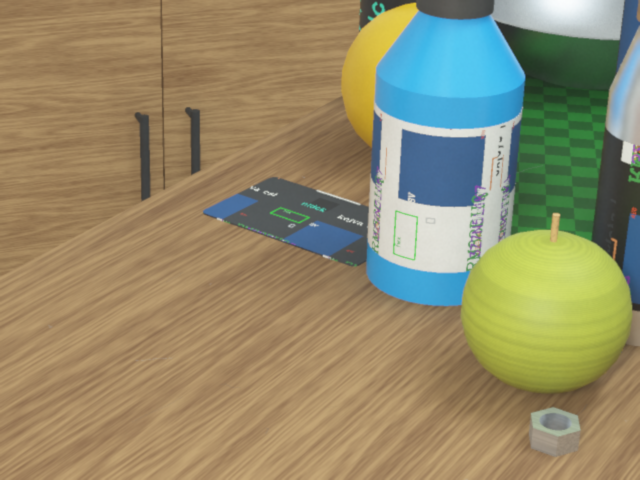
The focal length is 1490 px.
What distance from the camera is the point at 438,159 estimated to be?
0.571 metres

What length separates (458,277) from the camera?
593 millimetres

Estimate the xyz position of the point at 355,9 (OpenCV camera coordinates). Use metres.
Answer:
(0.042, -0.272, 1.753)

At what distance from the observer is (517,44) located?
803mm

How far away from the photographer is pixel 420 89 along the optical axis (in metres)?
0.563

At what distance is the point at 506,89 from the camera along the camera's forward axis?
0.567m

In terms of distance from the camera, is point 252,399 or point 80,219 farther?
point 80,219

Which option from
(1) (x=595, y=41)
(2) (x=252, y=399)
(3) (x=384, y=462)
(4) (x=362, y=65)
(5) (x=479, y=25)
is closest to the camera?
(3) (x=384, y=462)

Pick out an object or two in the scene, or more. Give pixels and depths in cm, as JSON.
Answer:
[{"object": "bottle", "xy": [442, 151], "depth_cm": 56.9}, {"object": "nut", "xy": [554, 432], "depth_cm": 50.2}]

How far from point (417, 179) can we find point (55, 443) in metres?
0.174

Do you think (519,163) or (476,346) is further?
(519,163)

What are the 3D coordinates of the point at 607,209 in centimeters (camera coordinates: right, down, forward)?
(10.8, -1.1, 56.1)

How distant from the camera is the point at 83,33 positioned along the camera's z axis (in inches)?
64.82

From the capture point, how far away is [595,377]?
0.526 meters

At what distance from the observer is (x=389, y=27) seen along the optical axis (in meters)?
0.696

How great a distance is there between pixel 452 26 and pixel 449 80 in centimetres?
2.1

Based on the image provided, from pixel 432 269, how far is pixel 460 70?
8.2cm

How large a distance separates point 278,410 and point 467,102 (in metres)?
0.137
